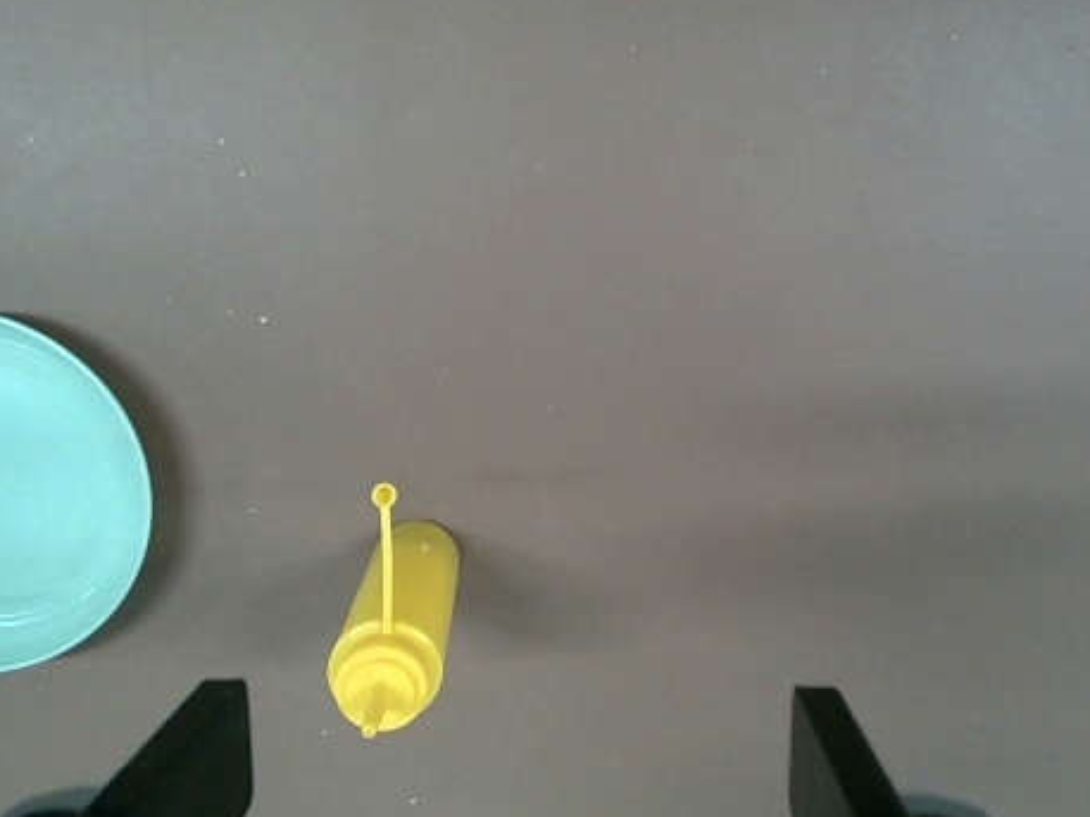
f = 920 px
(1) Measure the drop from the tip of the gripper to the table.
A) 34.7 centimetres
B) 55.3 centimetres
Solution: A
